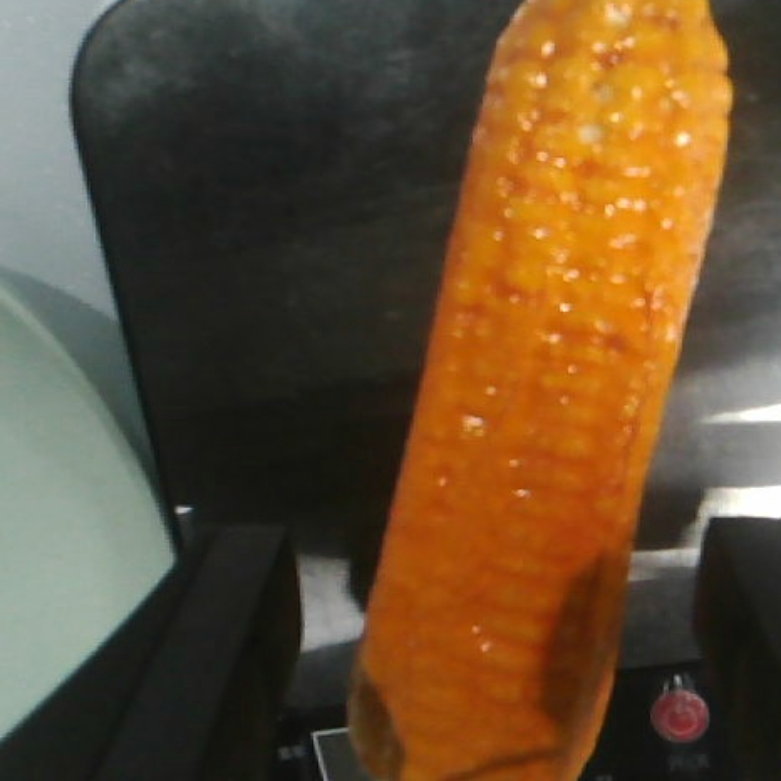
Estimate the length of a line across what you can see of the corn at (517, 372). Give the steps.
Actual span ≈ 3.2 cm
Endpoints: (428, 353), (663, 404)
Apparent span = sqrt((663 - 428)^2 + (404 - 353)^2) = 240 px
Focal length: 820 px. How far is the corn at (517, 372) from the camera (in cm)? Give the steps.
Distance from the camera = focal length * actual span / apparent span = 820 * 3.2 / 240 = 10.9 cm
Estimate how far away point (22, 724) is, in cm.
7.6
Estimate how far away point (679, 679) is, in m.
0.164
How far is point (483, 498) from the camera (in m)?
0.108
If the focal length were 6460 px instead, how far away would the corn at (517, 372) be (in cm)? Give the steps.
Distance from the camera = focal length * actual span / apparent span = 6460 * 3.2 / 240 = 86.1 cm
